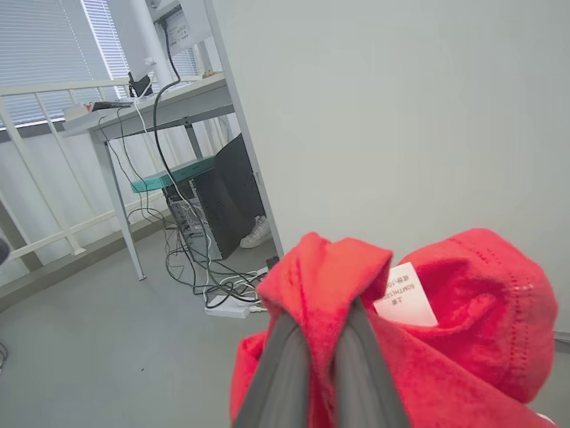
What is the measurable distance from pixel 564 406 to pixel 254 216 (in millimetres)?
1532

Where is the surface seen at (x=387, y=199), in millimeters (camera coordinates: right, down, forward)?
(242, -35, 669)

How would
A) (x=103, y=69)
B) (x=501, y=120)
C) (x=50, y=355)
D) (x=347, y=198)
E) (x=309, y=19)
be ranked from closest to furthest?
(x=501, y=120), (x=309, y=19), (x=347, y=198), (x=50, y=355), (x=103, y=69)

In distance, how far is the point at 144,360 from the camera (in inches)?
39.76

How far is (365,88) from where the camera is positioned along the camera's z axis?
1.992 ft

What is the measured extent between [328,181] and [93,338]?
119.2 centimetres

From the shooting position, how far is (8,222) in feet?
6.762

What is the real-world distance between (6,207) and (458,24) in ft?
8.573

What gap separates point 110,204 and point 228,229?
140.7 centimetres

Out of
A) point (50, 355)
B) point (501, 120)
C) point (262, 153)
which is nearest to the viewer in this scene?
point (501, 120)

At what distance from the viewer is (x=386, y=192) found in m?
0.664

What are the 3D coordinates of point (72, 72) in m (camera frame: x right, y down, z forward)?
(-1.586, -1.052, 2.400)

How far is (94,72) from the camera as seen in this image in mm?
2528

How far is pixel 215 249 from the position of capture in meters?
1.656

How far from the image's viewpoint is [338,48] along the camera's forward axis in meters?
0.607

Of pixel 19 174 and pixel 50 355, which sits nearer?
pixel 50 355

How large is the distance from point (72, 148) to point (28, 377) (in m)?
1.782

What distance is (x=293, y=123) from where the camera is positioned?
72.7 centimetres

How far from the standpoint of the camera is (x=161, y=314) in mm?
1269

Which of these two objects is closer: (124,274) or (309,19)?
(309,19)

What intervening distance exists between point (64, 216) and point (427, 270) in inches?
108.79

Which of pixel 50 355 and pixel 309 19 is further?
pixel 50 355

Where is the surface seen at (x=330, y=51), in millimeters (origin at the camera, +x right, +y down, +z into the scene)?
(95, -334, 617)
